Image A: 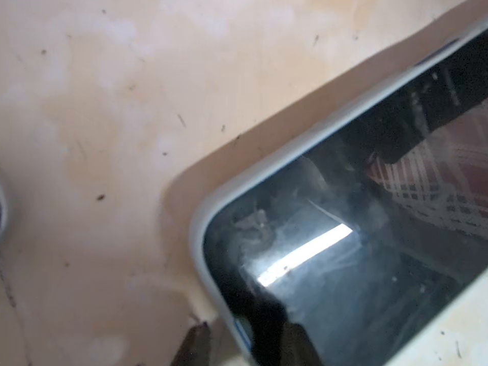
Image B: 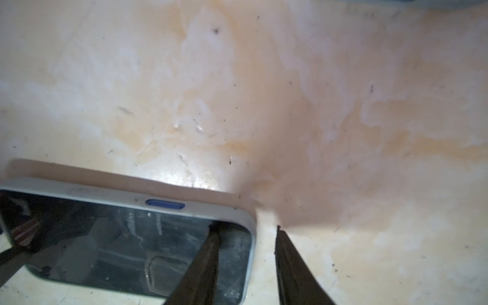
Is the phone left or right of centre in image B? left
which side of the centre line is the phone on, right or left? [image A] right
